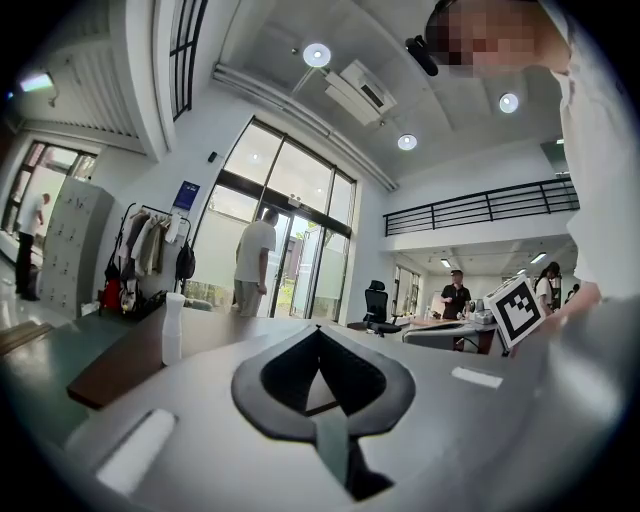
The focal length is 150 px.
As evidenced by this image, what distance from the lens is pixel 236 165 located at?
2527 mm

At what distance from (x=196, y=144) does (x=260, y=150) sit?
1352 millimetres

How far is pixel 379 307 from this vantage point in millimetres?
2557

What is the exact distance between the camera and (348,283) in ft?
12.55

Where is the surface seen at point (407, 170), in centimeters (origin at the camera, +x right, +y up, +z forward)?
(296.4, 281.7, 431.0)

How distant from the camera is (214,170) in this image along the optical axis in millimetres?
2041

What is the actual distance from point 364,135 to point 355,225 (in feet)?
9.35

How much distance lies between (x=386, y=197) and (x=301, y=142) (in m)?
3.42

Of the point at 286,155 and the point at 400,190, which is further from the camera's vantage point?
the point at 400,190

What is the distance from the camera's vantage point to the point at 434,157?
11.671 ft

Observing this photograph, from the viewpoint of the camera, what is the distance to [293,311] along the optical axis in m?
3.52

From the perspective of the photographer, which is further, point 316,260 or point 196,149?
point 316,260

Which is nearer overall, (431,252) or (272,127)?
(272,127)

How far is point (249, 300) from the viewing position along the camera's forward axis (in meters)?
1.57

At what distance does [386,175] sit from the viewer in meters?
4.25

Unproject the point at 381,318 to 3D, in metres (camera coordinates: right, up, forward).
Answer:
(1.108, -1.164, 2.479)

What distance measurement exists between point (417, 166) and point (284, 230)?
4648 millimetres

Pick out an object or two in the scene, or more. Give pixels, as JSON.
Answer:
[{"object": "bottle", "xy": [173, 327]}]
